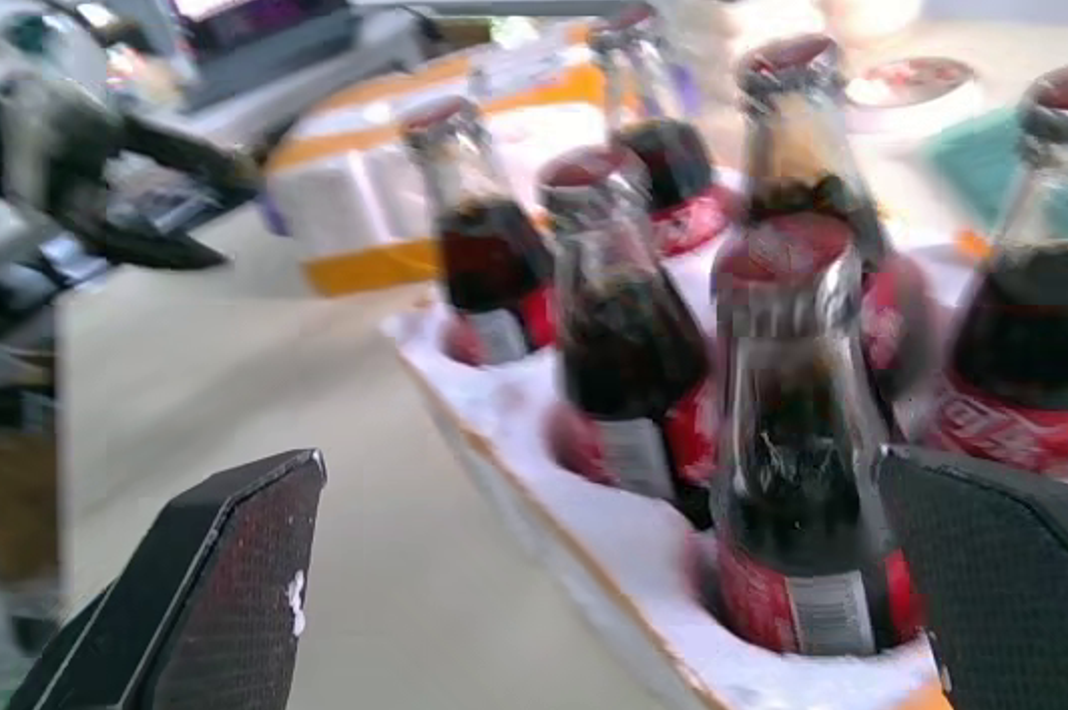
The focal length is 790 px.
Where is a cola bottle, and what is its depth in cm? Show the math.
Position in the image: (494, 257)
Opposite edges: (456, 99), (514, 359)
Apparent size = sqrt((514 - 456)**2 + (359 - 99)**2) = 266 px
True size ~ 9.6 cm
Distance from the camera = focal length * true size / apparent size = 790 * 9.6 / 266 = 28.5 cm
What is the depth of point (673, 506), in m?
0.25
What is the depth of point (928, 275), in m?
0.26
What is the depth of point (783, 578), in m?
0.18
